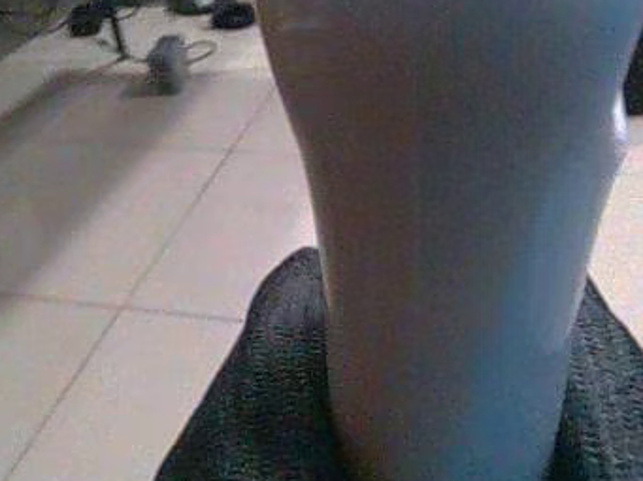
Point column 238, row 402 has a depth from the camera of 67 mm.
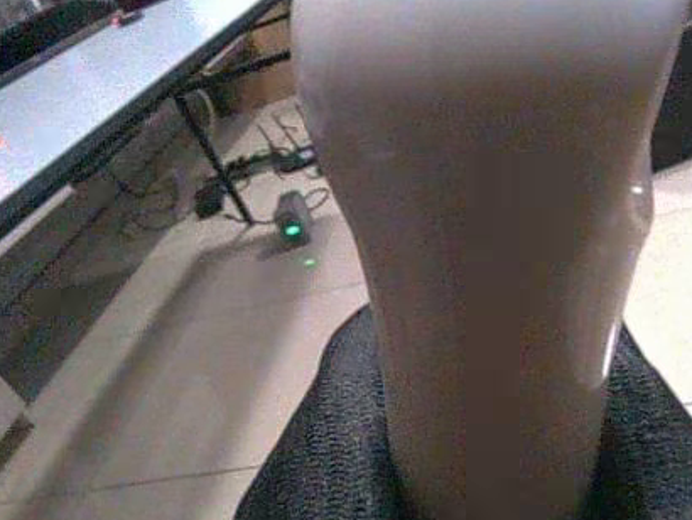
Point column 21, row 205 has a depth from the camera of 626 mm.
